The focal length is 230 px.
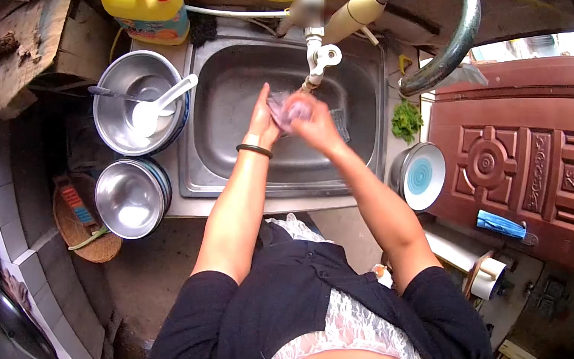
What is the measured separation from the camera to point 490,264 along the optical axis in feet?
3.165

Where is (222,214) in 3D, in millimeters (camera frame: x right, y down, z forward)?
(-103, 57, 363)

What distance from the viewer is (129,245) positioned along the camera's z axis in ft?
3.558

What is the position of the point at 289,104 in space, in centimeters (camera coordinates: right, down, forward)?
(0.4, -13.4, 40.1)

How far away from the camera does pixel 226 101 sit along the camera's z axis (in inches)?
24.54

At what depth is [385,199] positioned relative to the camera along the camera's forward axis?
1.171 feet

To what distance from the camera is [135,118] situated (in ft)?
1.176

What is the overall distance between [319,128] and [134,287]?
1.608 meters

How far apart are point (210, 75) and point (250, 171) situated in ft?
1.277

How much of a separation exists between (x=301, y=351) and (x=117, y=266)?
1.426 m

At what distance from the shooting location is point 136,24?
283 mm

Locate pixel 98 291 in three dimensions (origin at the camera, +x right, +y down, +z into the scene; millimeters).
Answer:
(-1270, 782, 1045)

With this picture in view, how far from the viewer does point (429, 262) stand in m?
0.295

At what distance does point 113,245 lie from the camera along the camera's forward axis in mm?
834

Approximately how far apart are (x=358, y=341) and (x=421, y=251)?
0.198 metres

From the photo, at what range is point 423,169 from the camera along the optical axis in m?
0.572
